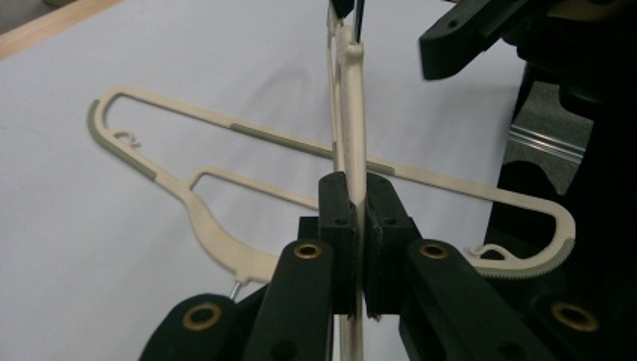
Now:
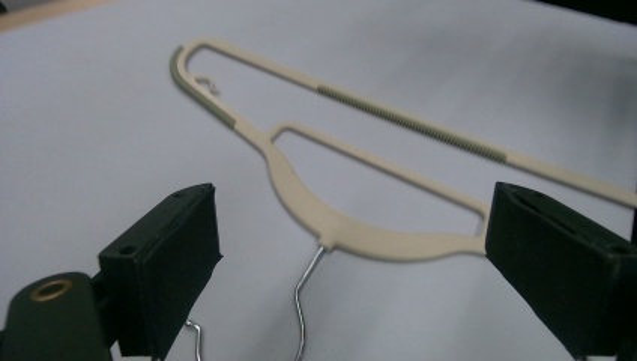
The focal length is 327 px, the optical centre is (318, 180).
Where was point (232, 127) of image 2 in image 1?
[153, 179]
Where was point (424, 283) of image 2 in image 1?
hidden
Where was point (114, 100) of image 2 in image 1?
[37, 167]
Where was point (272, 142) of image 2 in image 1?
[191, 189]
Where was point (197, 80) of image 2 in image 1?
[116, 135]
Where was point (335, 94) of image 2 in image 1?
[247, 130]
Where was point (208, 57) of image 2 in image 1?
[125, 106]
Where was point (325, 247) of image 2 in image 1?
[240, 282]
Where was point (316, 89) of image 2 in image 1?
[229, 127]
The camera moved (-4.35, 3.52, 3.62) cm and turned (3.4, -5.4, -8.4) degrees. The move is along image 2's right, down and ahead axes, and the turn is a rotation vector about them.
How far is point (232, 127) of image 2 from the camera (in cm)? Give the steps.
In image 1: (153, 179)
Lens distortion: small
With the camera's turn undone = (153, 179) rotated by (-3.4, 5.4, 8.4) degrees = (190, 177)
Shift in y = 177 − 127 = 50 px
Pixels from centre = 177 − 180 = -3 px
Depth = (focal length × move down − pixels from centre × move ahead) / shift = (327 × 3.52 − (-3) × 3.62) / 50 = (1151.04 − (-10.86)) / 50 = 1161.9 / 50 = 23.2 cm
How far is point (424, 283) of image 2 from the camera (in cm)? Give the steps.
In image 1: hidden, so can't triangulate
Depth ≈ 16.3 cm
